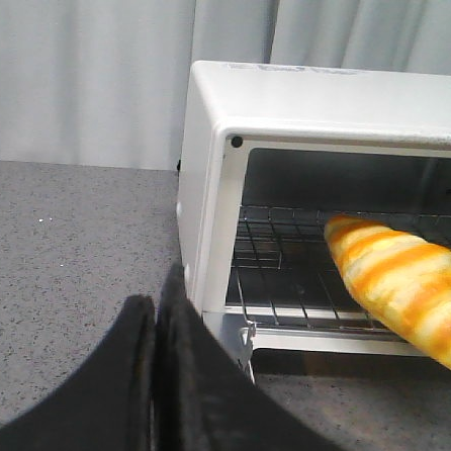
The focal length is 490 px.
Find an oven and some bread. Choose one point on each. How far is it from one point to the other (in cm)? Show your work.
Oven: pixel (291, 147), depth ≈ 33.5 cm
Bread: pixel (401, 277), depth ≈ 34.0 cm
Difference across the image ≈ 11.6 cm
Depth difference = 34.0 - 33.5 = 0.5 cm
Straight-line distance = √(difference across the image² + depth difference²) = √(11.6² + 0.5²) = 11.6 cm
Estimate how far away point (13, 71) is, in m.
0.696
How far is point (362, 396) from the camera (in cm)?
39.2
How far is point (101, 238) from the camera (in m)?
0.582
